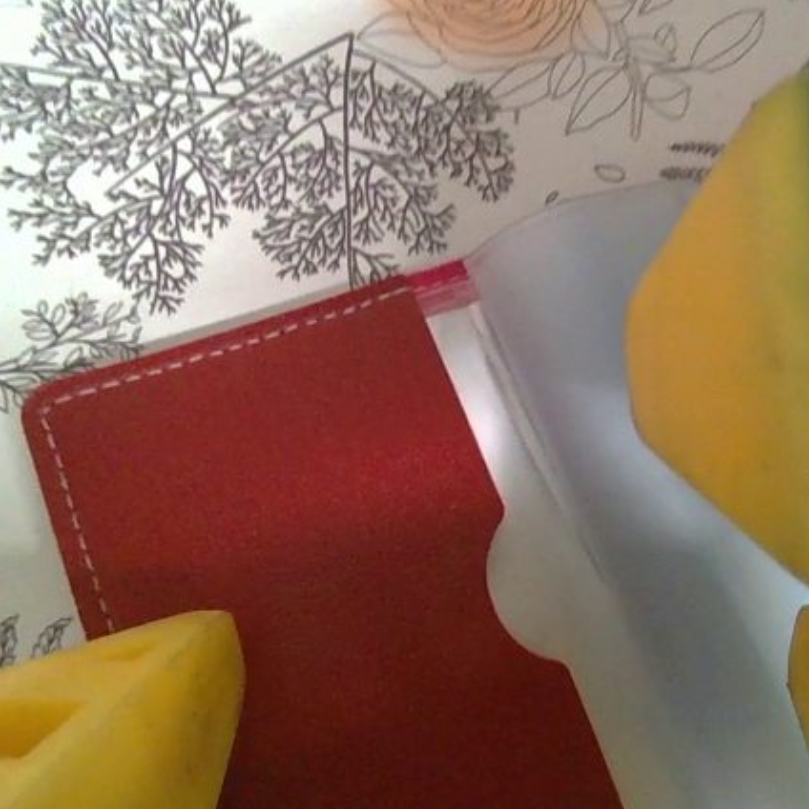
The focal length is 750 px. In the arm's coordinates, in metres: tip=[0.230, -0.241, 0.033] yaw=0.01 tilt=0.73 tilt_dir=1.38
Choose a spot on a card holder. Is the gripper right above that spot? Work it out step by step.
Card holder: at (269, 539)
Spot straight below the gripper: (497, 630)
Offset right in the picture ≈ -0.033 m
Offset up in the picture ≈ 0.013 m
Picture right, in the arm's axes = (cos(yaw), sin(yaw)) = (cos(0.01), sin(0.01)) = (1.000, 0.010)
Picture up, in the arm's axes = (-sin(yaw), cos(yaw)) = (-0.010, 1.000)
Move = offset right · picture right + offset up · picture up = -0.033 · (1.000, 0.010) + 0.013 · (-0.010, 1.000) = (-0.033, 0.013) m
Goal = tip + move = (0.230, -0.241) + (-0.033, 0.013) = (0.197, -0.228) m
Distance to move = √((-0.033)² + 0.013²) = 0.035 m
Lined up (within 0.02 m)? 0.035 ≥ 0.02, so no
